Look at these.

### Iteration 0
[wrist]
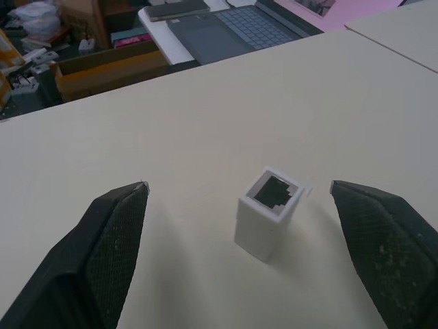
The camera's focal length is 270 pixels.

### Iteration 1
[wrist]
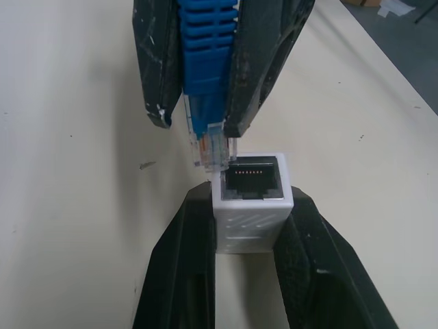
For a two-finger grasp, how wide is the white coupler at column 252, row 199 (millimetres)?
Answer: 21 millimetres.
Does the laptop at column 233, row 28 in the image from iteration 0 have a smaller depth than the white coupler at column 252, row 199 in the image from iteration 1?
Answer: No.
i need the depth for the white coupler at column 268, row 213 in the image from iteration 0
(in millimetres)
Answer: 89 millimetres.
